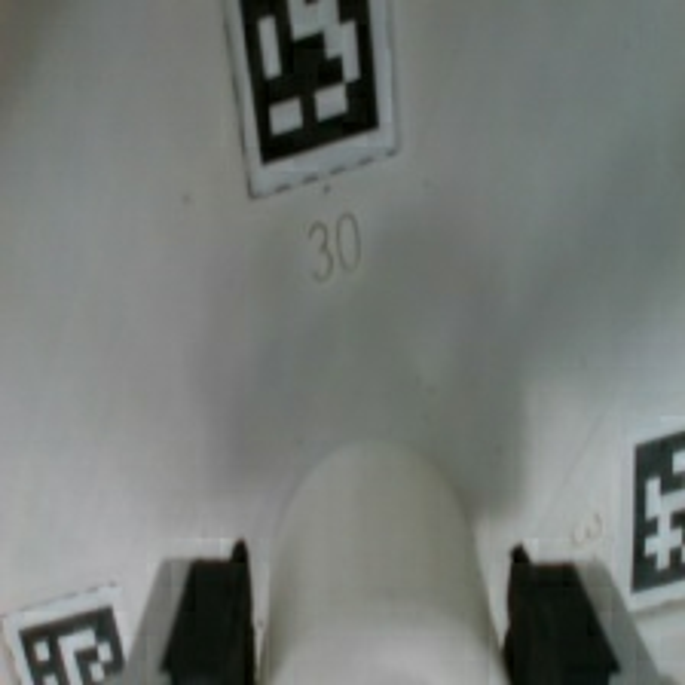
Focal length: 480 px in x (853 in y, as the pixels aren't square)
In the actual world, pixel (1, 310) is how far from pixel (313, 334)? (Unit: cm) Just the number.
5.1
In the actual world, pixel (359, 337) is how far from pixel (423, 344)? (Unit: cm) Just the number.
1.1
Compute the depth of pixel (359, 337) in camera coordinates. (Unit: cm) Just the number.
8.2
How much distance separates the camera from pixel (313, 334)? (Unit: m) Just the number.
0.082
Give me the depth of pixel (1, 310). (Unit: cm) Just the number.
7.9
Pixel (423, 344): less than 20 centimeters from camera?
Yes.
